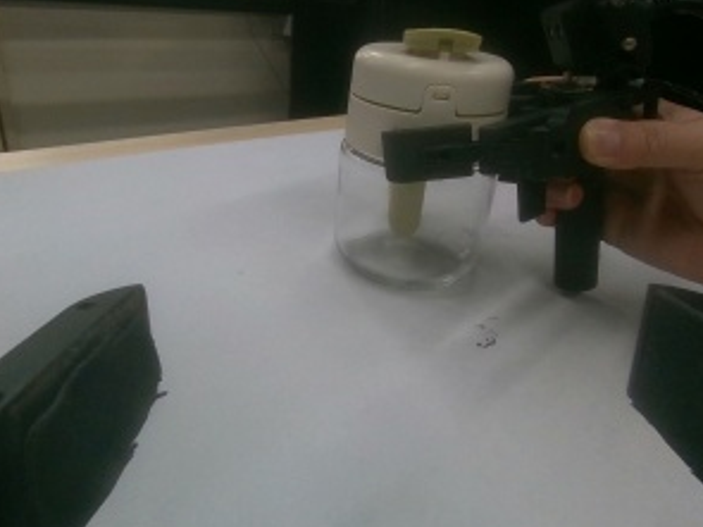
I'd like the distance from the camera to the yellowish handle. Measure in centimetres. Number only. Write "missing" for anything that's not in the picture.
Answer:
23.6
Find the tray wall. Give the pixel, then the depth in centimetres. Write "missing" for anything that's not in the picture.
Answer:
missing
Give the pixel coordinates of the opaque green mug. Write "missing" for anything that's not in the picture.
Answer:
missing
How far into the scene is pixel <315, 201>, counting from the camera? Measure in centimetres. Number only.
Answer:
37.2
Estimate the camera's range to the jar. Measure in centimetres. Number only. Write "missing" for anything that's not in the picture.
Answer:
22.9
